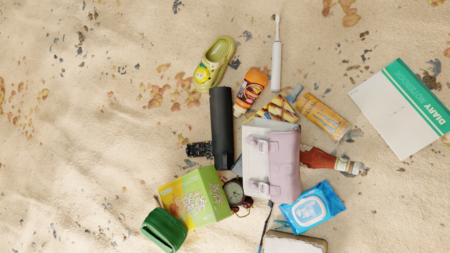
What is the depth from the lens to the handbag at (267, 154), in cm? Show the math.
Edge pixels: (273, 120), (273, 202)
Physical size parallel to the image plane ≈ 21.1 cm
Size in pixels = 202 - 120 = 82 px
Focal length ≈ 320 px
Distance from the camera = focal length × physical size / size in pixels = 320 × 21.1 / 82 = 82.3 cm
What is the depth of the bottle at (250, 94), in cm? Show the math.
Edge pixels: (264, 73), (233, 115)
Physical size parallel to the image plane ≈ 15.1 cm
Size in pixels = √((264 - 233)² + (115 - 73)²) = 52 px
Distance from the camera = focal length × physical size / size in pixels = 320 × 15.1 / 52 = 92.9 cm
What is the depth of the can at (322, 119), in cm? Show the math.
Edge pixels: (299, 98), (345, 133)
Physical size parallel to the image plane ≈ 15.1 cm
Size in pixels = √((345 - 299)² + (133 - 98)²) = 58 px
Distance from the camera = focal length × physical size / size in pixels = 320 × 15.1 / 58 = 83.3 cm
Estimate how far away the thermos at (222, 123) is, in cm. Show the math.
Edge pixels: (219, 86), (223, 170)
Physical size parallel to the image plane ≈ 24.7 cm
Size in pixels = √((223 - 219)² + (170 - 86)²) = 84 px
Distance from the camera = focal length × physical size / size in pixels = 320 × 24.7 / 84 = 94.1 cm
